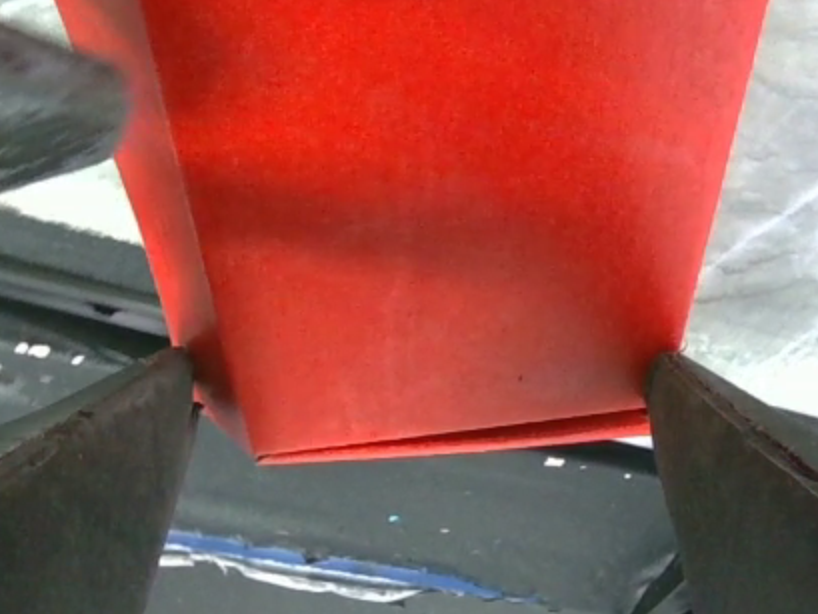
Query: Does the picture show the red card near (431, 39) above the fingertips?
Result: Yep.
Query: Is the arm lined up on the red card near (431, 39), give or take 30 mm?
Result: Nope.
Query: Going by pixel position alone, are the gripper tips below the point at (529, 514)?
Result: Nope.
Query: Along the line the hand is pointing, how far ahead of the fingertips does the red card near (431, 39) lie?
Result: Approximately 0.8 cm.
